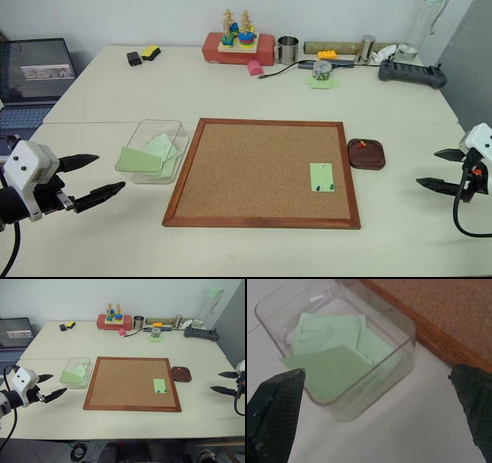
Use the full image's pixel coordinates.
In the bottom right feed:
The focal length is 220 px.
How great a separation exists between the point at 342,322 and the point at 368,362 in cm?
6.3

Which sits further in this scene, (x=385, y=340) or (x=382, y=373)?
(x=385, y=340)

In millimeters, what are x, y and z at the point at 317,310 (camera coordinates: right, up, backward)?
(-68, 79, -282)

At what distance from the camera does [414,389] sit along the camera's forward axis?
20.6 cm

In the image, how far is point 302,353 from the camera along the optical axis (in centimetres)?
24.3

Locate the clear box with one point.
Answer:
[267, 313]

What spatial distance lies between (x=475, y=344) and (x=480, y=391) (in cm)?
13.8

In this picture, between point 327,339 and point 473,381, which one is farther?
point 327,339

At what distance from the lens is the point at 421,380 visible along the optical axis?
0.682 feet

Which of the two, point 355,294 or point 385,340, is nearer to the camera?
point 385,340

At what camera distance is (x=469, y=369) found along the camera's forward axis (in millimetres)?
91

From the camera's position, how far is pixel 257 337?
0.280 metres

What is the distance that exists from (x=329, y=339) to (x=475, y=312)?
155 mm

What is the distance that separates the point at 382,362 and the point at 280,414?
0.401 ft

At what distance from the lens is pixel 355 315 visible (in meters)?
0.262

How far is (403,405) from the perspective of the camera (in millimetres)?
202

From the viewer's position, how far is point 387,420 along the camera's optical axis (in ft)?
0.652

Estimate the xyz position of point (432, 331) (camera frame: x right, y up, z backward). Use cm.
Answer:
(6.2, 3.9, -21.7)
